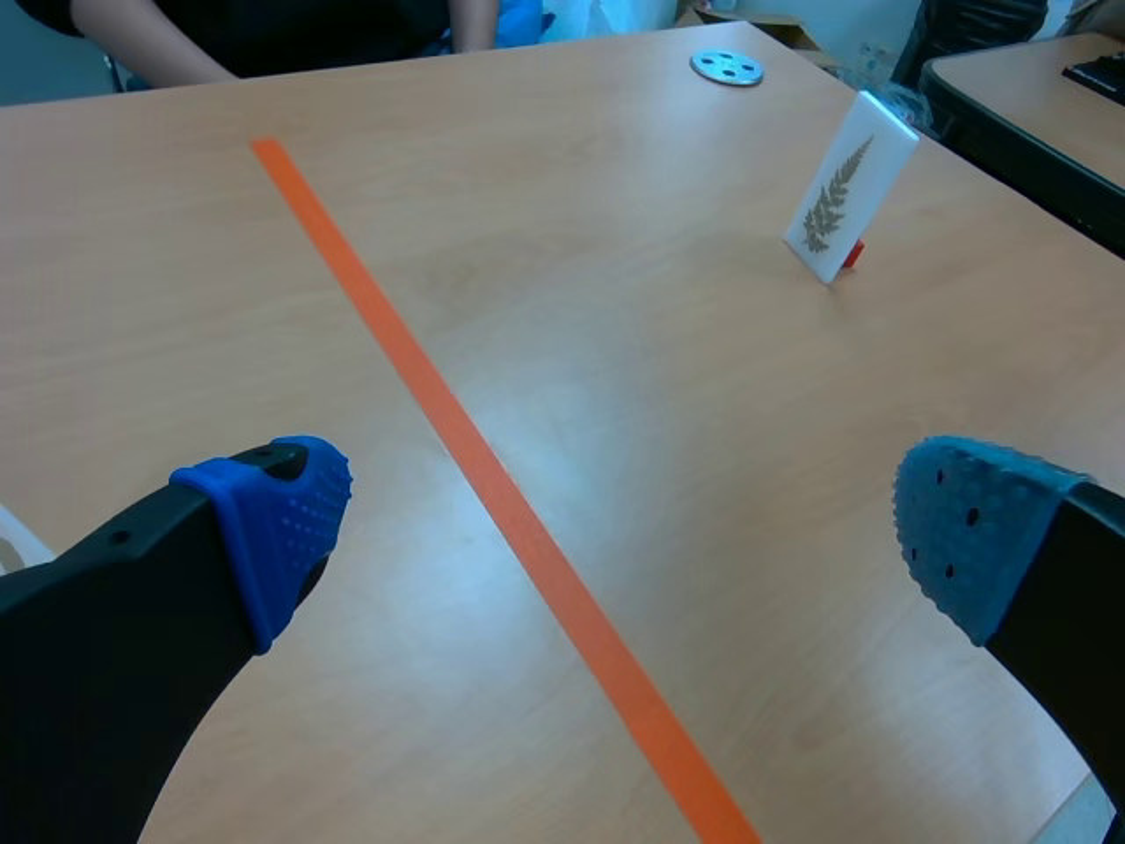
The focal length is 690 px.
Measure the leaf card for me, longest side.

Around 10.5 cm, longest side.

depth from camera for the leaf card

Close to 43.9 cm.

